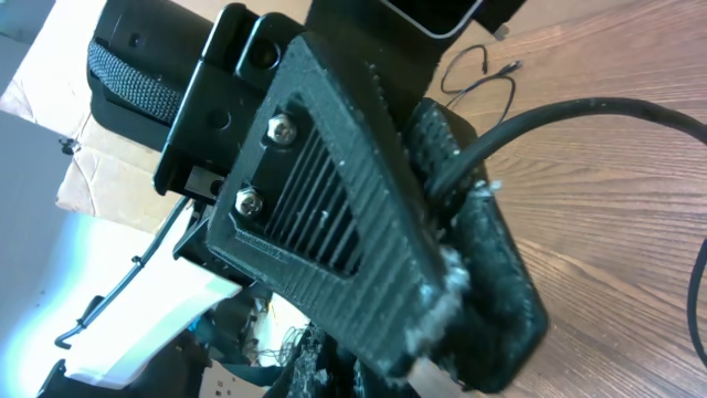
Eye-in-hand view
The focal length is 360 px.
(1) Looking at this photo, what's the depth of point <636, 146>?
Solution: Approximately 16.6 in.
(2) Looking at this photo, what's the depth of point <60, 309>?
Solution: Approximately 137.6 in.
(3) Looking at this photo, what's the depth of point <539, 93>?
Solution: Approximately 23.1 in.
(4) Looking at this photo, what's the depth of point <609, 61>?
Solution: Approximately 19.7 in.
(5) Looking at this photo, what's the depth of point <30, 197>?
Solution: Approximately 130.2 in.
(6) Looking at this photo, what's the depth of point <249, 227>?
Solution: Approximately 3.5 in.
